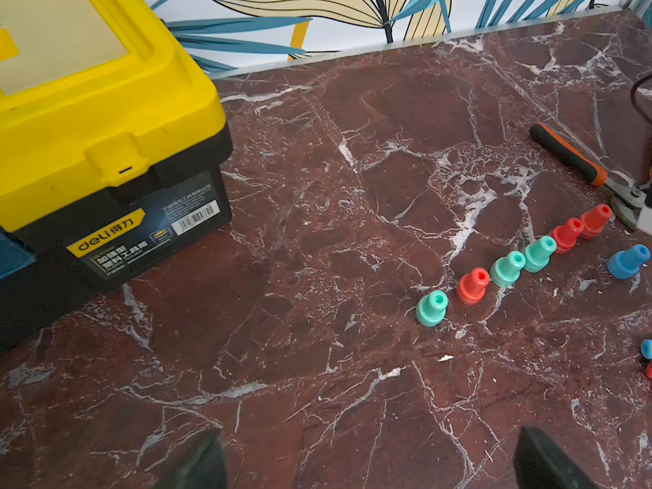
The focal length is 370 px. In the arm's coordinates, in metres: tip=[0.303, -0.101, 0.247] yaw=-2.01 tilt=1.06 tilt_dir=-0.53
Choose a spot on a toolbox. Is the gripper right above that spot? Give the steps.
Toolbox: at (36, 142)
Where the gripper would land: (327, 478)
Gap right in the picture: about -0.179 m
Gap up in the picture: about 0.145 m
Picture right, in the arm's axes = (cos(yaw), sin(yaw)) = (cos(-2.01), sin(-2.01)) = (-0.425, -0.905)
Picture up, in the arm's axes = (-sin(yaw), cos(yaw)) = (0.905, -0.425)
Move = gap right * picture right + gap up * picture up = -0.179 * (-0.425, -0.905) + 0.145 * (0.905, -0.425) = (0.207, 0.100) m
New position = tip + move = (0.303, -0.101) + (0.207, 0.100) = (0.510, -0.001) m
Length of the move = sqrt(0.207^2 + 0.100^2) = 0.230 m
Lined up (within 0.02 m)? 0.230 >= 0.02, so no
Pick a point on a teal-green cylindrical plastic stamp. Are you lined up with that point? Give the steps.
Teal-green cylindrical plastic stamp: at (507, 267)
Where the gripper would land: (327, 478)
Gap right in the picture: about 0.165 m
Gap up in the picture: about 0.164 m
Picture right, in the arm's axes = (cos(yaw), sin(yaw)) = (cos(-2.01), sin(-2.01)) = (-0.425, -0.905)
Picture up, in the arm's axes = (-sin(yaw), cos(yaw)) = (0.905, -0.425)
Move = gap right * picture right + gap up * picture up = 0.165 * (-0.425, -0.905) + 0.164 * (0.905, -0.425) = (0.078, -0.219) m
New position = tip + move = (0.303, -0.101) + (0.078, -0.219) = (0.381, -0.320) m
Length of the move = sqrt(0.078^2 + (-0.219)^2) = 0.232 m
Lined up (within 0.02 m)? 0.232 >= 0.02, so no
